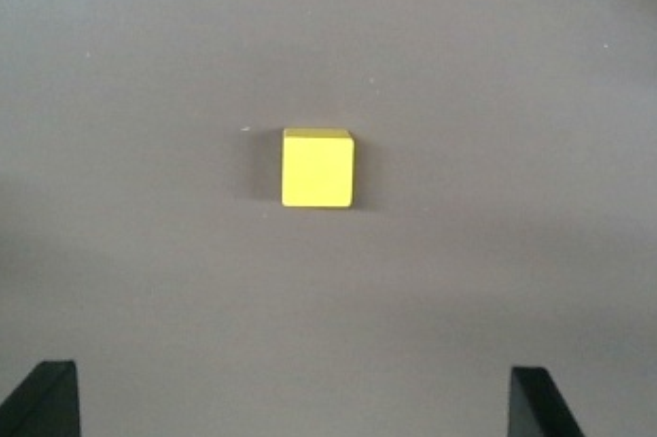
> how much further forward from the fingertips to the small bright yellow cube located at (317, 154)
The small bright yellow cube located at (317, 154) is 35.7cm ahead.
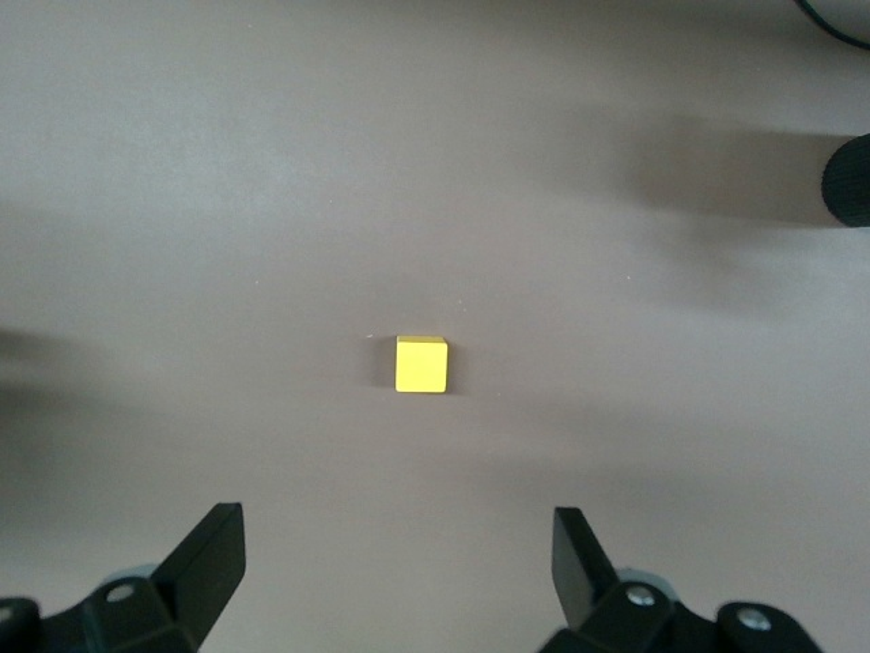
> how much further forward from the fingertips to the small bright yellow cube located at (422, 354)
The small bright yellow cube located at (422, 354) is 35.7cm ahead.
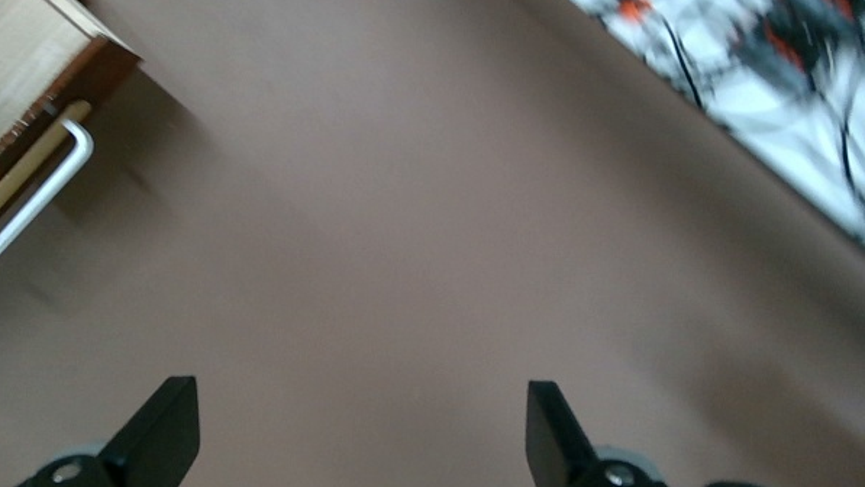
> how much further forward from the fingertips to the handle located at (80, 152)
The handle located at (80, 152) is 34.5cm ahead.
